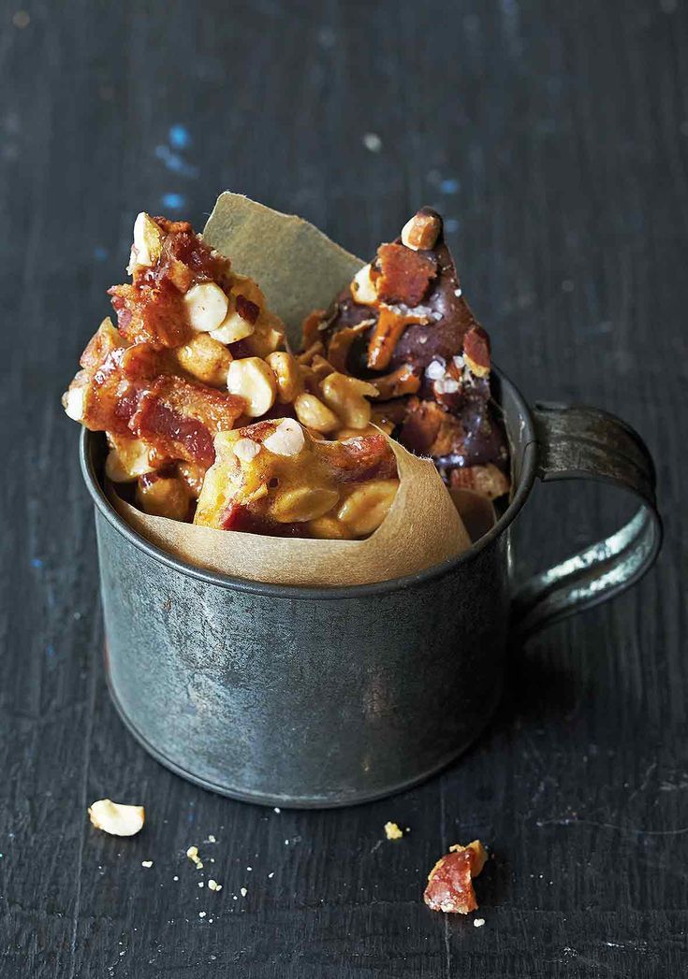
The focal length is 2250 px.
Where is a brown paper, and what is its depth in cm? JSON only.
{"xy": [420, 486], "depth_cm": 41.8}
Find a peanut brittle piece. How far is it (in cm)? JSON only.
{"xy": [419, 352], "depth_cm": 44.8}
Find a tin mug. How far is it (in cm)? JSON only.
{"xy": [351, 644], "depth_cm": 42.0}
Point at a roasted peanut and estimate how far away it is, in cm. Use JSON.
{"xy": [303, 504], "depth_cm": 41.3}
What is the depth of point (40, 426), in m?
0.539
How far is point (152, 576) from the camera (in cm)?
42.1
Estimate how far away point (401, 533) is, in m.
0.416
